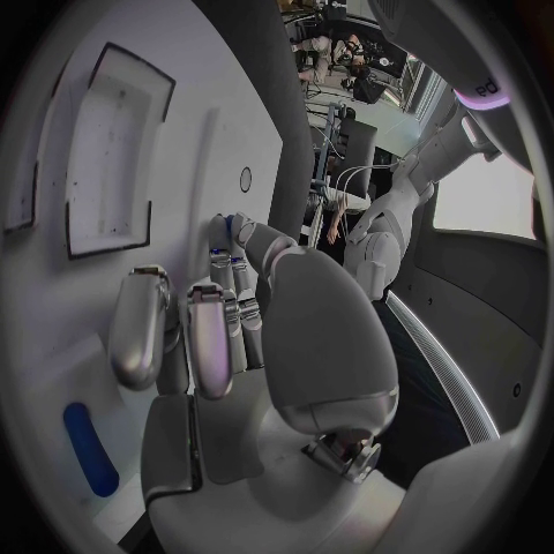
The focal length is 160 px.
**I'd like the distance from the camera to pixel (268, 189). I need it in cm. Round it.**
23cm

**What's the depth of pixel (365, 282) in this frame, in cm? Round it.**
21cm

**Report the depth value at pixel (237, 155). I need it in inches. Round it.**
5in

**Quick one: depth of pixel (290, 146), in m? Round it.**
0.28m

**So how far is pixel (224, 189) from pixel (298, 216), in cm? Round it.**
43cm

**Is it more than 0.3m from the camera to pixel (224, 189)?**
no

